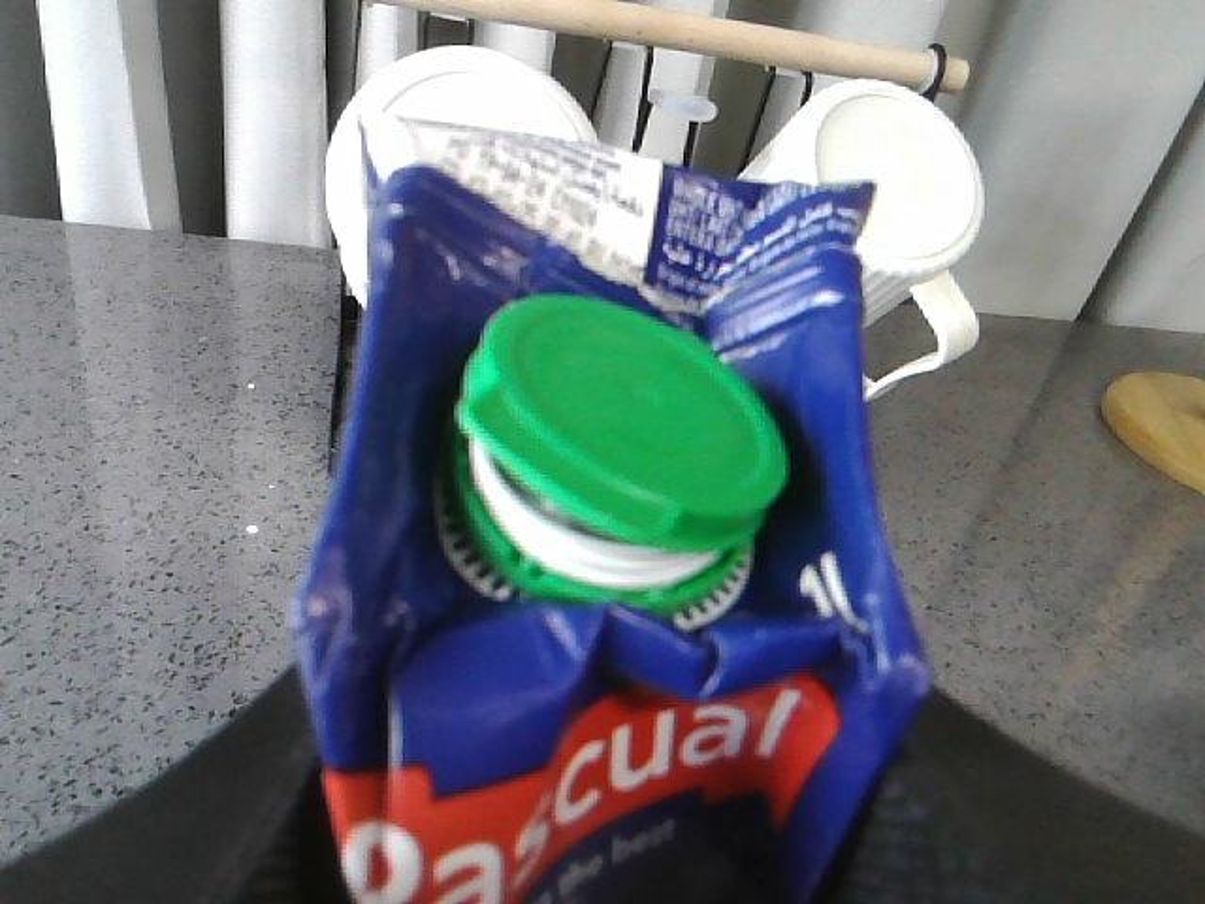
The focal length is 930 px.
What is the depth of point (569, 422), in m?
0.074
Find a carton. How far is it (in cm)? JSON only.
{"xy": [603, 622], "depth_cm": 7.1}
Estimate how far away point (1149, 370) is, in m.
0.591
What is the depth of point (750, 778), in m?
0.082
